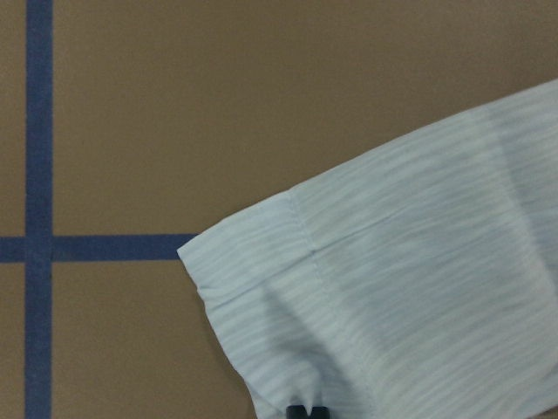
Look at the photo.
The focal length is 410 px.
In this photo, does pixel (x=510, y=45) lie less than 4 inches from the point the shot was taken from?
Answer:
No.
How far back from the lens is pixel (x=143, y=329)? (in inches) Roughly is fine.
Answer:
6
What distance separates pixel (x=368, y=65) from the camera? (in inches) Roughly is fine.
Answer:
6
How far does pixel (x=39, y=91) lie from the point of view of this shot? (in inches) Roughly is fine.
Answer:
6
What's the depth of pixel (x=365, y=395) in this frame? (in inches) Roughly is fine.
Answer:
6
Depth of pixel (x=53, y=302) from the viewer? (in inches) Roughly is fine.
Answer:
6
Has pixel (x=550, y=344) got more than 10 inches of space between it and the camera?
Answer:
No.
